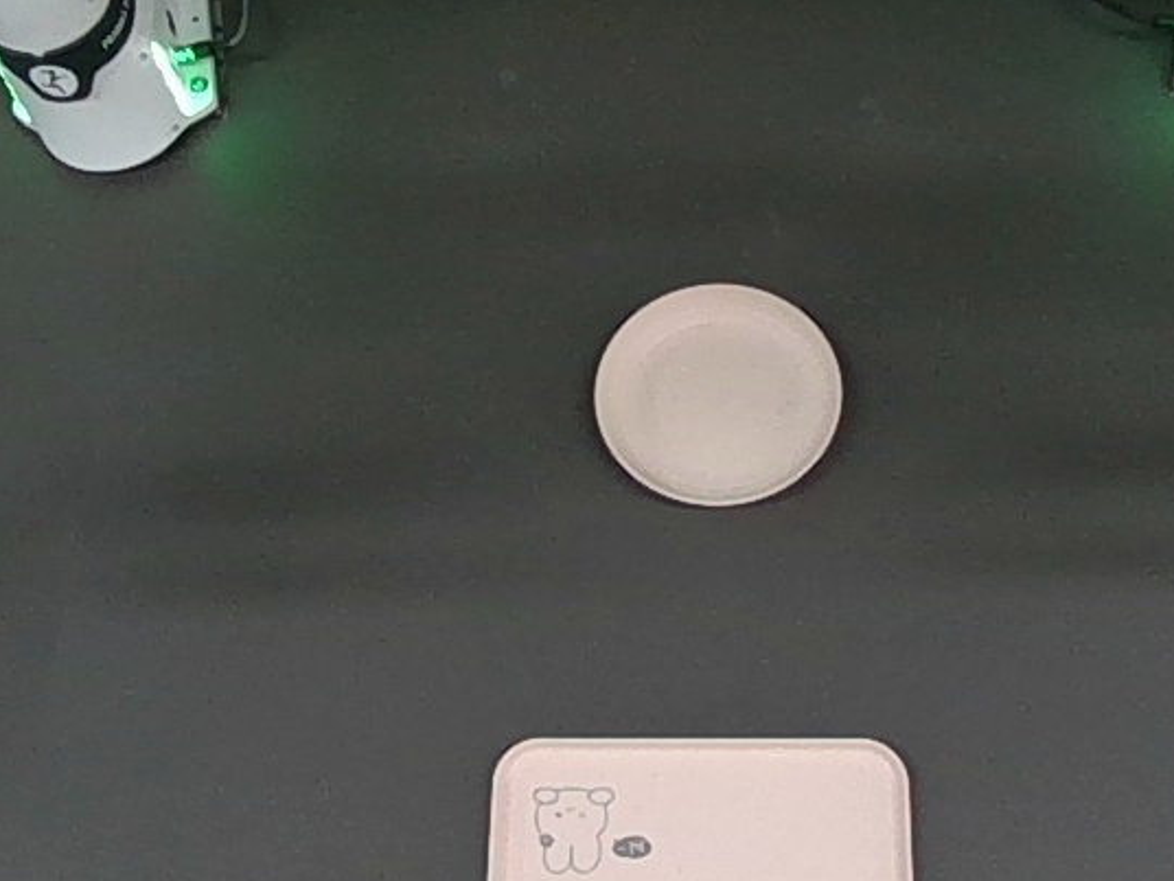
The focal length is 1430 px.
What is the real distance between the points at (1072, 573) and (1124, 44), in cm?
50.8
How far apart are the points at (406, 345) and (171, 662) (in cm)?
32.1
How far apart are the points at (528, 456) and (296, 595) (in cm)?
21.3
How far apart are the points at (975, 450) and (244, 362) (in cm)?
60.7
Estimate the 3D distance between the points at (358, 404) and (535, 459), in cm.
15.7
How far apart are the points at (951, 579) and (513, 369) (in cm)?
39.6
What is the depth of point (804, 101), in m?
1.252
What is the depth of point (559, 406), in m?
1.168
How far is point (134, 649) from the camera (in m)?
1.110
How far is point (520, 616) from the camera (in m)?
1.109
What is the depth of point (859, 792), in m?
1.044
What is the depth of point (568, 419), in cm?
116.3
